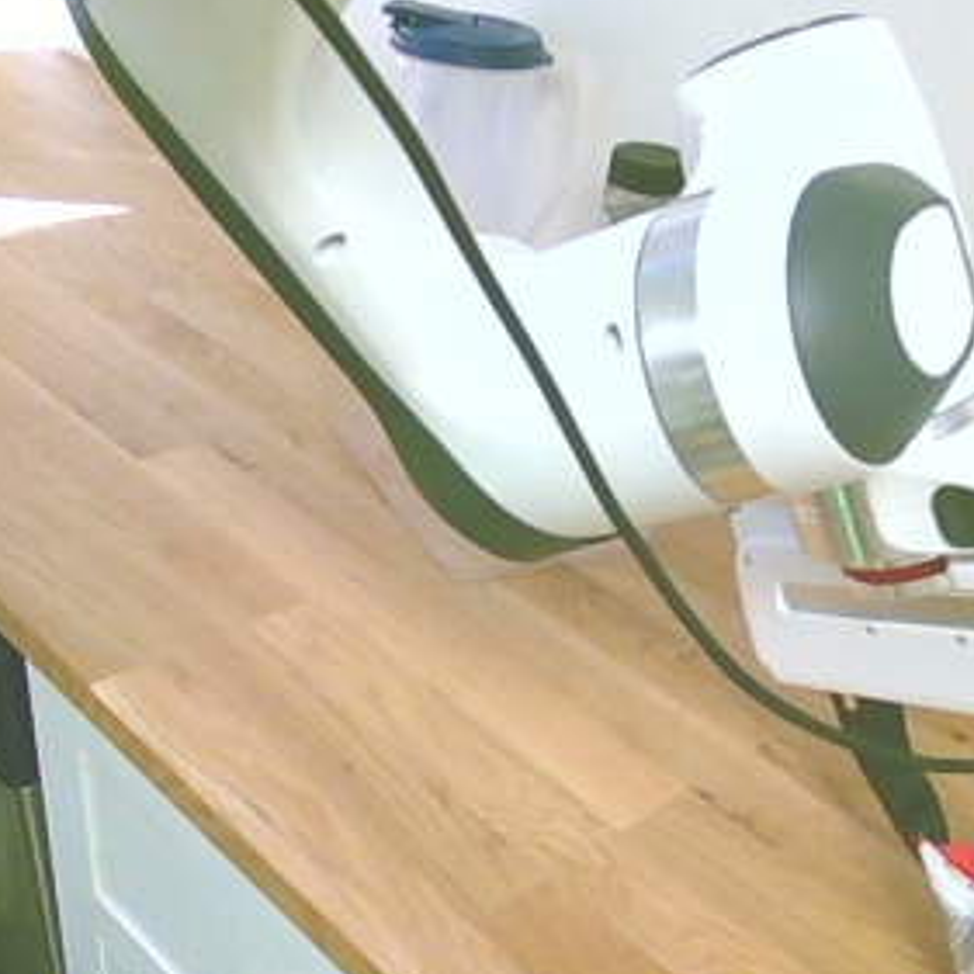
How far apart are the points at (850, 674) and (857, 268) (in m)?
0.233
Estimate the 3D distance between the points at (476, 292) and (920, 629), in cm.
21.6
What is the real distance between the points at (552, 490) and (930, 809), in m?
0.269
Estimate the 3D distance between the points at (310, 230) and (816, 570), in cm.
26.5
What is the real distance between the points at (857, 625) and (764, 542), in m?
0.053
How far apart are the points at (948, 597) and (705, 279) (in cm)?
18.5
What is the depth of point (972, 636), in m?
0.499
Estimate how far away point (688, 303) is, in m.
0.380
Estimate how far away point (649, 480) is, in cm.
41.3
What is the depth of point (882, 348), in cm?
37.1
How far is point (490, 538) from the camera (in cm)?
45.7
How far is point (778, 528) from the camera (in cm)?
56.5
